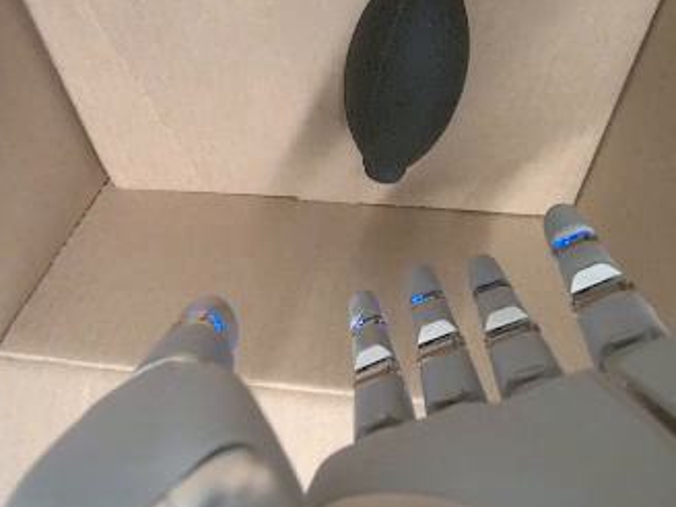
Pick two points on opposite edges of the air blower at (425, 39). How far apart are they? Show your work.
Actual span ≈ 5.0 cm
Endpoints: (353, 34), (468, 43)
Span in the image = √((468 - 353)² + (43 - 34)²) = 115 px
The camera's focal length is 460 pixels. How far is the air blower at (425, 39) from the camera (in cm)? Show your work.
Depth = focal length · actual span / span in the image = 460 · 5.0 / 115 = 20.0 cm
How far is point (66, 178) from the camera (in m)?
0.27
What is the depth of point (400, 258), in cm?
26.5
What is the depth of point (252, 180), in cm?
29.1
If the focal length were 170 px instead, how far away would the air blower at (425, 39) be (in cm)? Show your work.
Depth = focal length · actual span / span in the image = 170 · 5.0 / 115 = 7.4 cm
